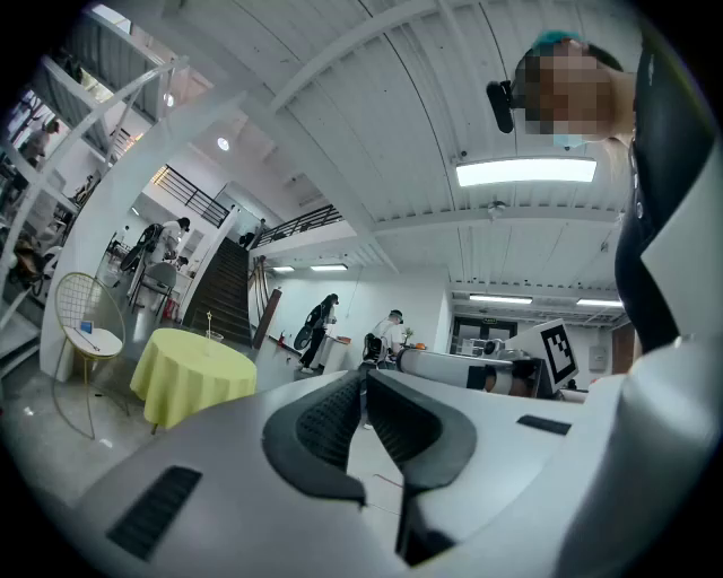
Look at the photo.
true distance pixel (282,160) to pixel (208,304): 5.91m.
viewer distance to pixel (208,304): 2.67m.
pixel (282,160) camera range: 5.38m.
